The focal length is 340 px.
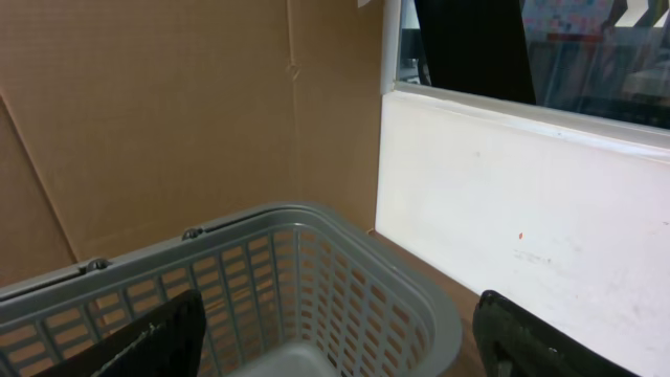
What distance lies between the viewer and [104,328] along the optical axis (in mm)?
365

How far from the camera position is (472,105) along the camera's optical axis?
619mm

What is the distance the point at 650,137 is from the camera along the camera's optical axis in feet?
1.445

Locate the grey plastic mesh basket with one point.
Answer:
(345,251)

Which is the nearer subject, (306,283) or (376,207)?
(306,283)

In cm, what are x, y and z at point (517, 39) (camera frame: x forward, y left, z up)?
(54.1, -28.9, 24.0)

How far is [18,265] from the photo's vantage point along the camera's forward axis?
1.426 ft

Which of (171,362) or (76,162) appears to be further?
(76,162)

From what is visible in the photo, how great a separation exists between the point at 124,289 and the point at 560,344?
0.417 metres

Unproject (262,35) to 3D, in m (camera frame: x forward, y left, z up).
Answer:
(0.527, 0.117, 0.240)

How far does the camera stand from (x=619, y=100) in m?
0.467

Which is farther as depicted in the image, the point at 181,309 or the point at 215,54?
the point at 215,54

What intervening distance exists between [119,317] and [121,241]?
0.162m

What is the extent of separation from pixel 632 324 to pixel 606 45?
40.1 cm

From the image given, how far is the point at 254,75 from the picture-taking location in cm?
54.4

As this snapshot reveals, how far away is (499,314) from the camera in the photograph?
0.082 metres

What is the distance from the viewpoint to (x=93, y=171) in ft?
1.473

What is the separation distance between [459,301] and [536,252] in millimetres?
181
